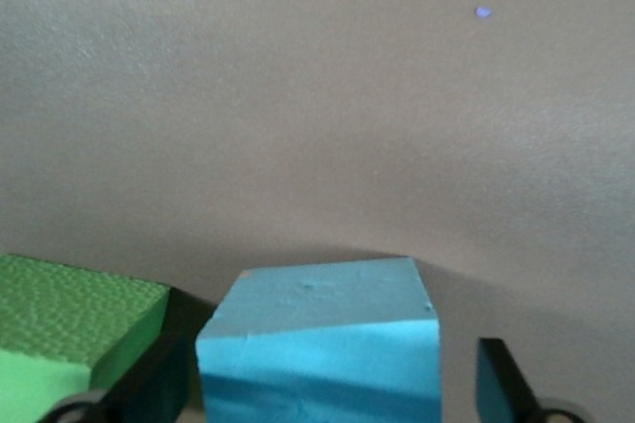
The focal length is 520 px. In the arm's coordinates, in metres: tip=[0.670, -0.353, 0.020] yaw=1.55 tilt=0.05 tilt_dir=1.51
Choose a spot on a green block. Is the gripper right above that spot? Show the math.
Green block: at (29, 332)
Going straight down, the gripper lands at: (332, 365)
Gap right in the image ≈ -0.081 m
Gap up in the image ≈ 0.023 m
Image right, in the arm's axes = (cos(yaw), sin(yaw)) = (cos(1.55), sin(1.55)) = (0.021, 1.000)
Image up, in the arm's axes = (-sin(yaw), cos(yaw)) = (-1.000, 0.021)
Move = gap right * image right + gap up * image up = -0.081 * (0.021, 1.000) + 0.023 * (-1.000, 0.021) = (-0.025, -0.081) m
Target = tip + move = (0.670, -0.353) + (-0.025, -0.081) = (0.645, -0.434) m
Distance to move = sqrt((-0.025)^2 + (-0.081)^2) = 0.085 m
Lined up (within 0.02 m)? 0.085 >= 0.02, so no
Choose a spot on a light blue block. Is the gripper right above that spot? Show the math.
Light blue block: at (322, 379)
Going straight down, the gripper lands at: (332, 365)
Gap right in the image ≈ -0.002 m
Gap up in the image ≈ 0.013 m (as if seen from straight overhead; perspective puts the point's pixel below the landing spot)
Image right, in the arm's axes = (cos(yaw), sin(yaw)) = (cos(1.55), sin(1.55)) = (0.021, 1.000)
Image up, in the arm's axes = (-sin(yaw), cos(yaw)) = (-1.000, 0.021)
Move = gap right * image right + gap up * image up = -0.002 * (0.021, 1.000) + 0.013 * (-1.000, 0.021) = (-0.013, -0.002) m
Target = tip + move = (0.670, -0.353) + (-0.013, -0.002) = (0.657, -0.355) m
Distance to move = sqrt((-0.013)^2 + (-0.002)^2) = 0.013 m
Lined up (within 0.02 m)? 0.013 < 0.02, so yes
